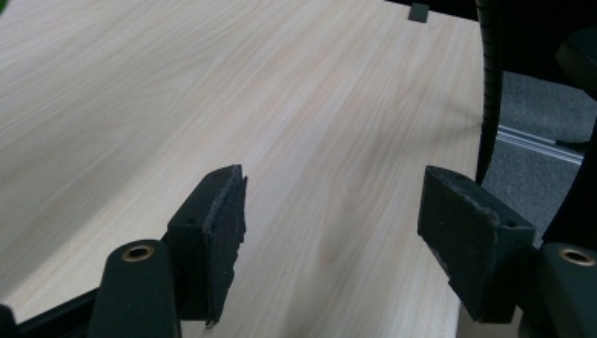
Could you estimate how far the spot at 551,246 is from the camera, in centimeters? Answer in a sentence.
Along the camera's viewing axis, the spot at 551,246 is 6.7 centimeters out.
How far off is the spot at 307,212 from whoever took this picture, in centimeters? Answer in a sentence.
In this image, the depth of the spot at 307,212 is roughly 19.7 centimeters.
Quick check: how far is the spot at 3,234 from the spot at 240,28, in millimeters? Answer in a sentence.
The distance from the spot at 3,234 to the spot at 240,28 is 259 millimeters.
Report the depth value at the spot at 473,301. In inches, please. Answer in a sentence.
In camera coordinates, the spot at 473,301 has a depth of 3.0 inches.
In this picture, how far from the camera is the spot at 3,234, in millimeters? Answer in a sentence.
Along the camera's viewing axis, the spot at 3,234 is 181 millimeters out.
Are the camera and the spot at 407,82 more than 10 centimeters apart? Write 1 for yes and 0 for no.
1
